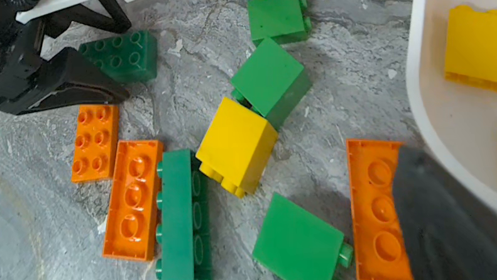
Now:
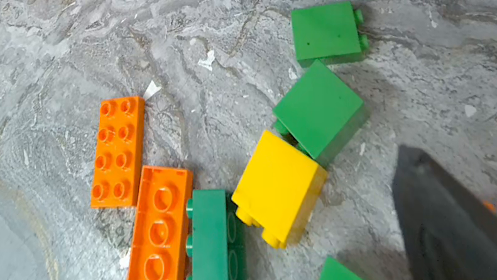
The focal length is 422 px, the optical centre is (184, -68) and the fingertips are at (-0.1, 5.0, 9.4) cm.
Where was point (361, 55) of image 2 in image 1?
[306, 34]
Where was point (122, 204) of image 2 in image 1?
[100, 176]
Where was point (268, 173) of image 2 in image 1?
[226, 132]
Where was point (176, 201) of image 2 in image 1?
[148, 169]
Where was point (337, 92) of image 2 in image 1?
[283, 62]
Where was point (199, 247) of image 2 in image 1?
[168, 201]
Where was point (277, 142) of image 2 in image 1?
[234, 106]
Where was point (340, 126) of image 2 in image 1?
[285, 90]
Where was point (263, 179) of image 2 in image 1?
[222, 137]
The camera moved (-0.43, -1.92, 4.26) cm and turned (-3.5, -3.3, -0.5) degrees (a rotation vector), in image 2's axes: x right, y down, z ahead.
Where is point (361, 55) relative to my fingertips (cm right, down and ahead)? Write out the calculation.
Same point in image 1: (306, 34)
Lens distortion: small
Corrected for the turn = (306, 34) rotated by (3.5, 3.3, 0.5) degrees = (330, 10)
Disparity in y = 10 − 55 = -45 px
Pixels from centre = 10 − (-68) = 78 px
Depth = (focal length × move down − pixels from centre × move ahead) / disparity = (422 × (-1.92) − 78 × 4.26) / (-45) = (-810.24 − 332.28) / (-45) = -1142.52 / (-45) = 25.4 cm
Right of the camera ≈ 10.7 cm
Down from the camera ≈ 6.9 cm
Offset = (right, down, depth) − fingertips = (10.7, 6.9, 25.4) − (-0.1, 5.0, 9.4) = (10.8, 1.9, 16.0) cm
If I closed now, would that point be between the fingertips? no
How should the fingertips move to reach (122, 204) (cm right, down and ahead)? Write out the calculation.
Same point in image 1: (100, 176)
Lens distortion: small
Corrected for the turn = (100, 176) rotated by (3.5, 3.3, 0.5) degrees = (125, 140)
Disparity in y = 140 − 204 = -64 px
Pixels from centre = 140 − (-68) = 208 px
Depth = (focal length × move down − pixels from centre × move ahead) / disparity = (422 × (-1.92) − 208 × 4.26) / (-64) = (-810.24 − 886.08) / (-64) = -1696.32 / (-64) = 26.5 cm
Right of the camera ≈ -3.8 cm
Down from the camera ≈ 15.9 cm
Offset = (right, down, depth) − fingertips = (-3.8, 15.9, 26.5) − (-0.1, 5.0, 9.4) = (-3.7, 10.9, 17.1) cm
If I closed now, would that point be between the fingertips? no
